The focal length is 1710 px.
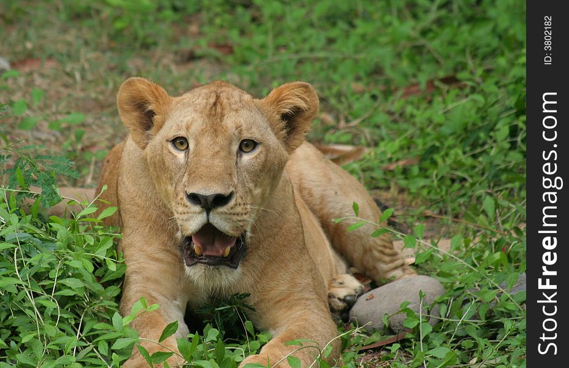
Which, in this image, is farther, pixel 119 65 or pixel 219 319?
pixel 119 65

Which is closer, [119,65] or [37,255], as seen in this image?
[37,255]

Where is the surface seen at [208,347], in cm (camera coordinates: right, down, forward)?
(-34, 72, 756)

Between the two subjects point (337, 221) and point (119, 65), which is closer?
point (337, 221)

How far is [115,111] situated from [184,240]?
740 cm

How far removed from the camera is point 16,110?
11.3 metres

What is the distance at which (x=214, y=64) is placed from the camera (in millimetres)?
17062

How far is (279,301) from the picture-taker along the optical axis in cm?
803

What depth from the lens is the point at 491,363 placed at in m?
7.71

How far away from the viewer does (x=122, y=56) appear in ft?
54.6

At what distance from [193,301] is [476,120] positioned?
5034 mm

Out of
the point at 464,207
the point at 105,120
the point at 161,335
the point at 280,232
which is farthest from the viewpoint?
the point at 105,120

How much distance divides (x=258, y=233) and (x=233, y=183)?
997mm

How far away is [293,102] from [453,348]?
142 cm

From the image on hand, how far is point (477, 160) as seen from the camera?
12453 mm

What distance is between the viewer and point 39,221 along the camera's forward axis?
7.82 metres

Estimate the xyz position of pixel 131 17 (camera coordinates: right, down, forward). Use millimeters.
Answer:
(-1583, -1722, 17719)

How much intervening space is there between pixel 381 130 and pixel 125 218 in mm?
6127

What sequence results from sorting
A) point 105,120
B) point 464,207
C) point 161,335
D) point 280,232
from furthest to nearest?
point 105,120 > point 464,207 > point 280,232 > point 161,335

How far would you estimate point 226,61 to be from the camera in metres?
17.0

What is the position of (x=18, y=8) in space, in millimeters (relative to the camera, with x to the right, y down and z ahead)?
(-2785, -1837, 17906)

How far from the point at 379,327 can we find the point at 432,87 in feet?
22.1

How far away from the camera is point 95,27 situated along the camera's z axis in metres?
17.6
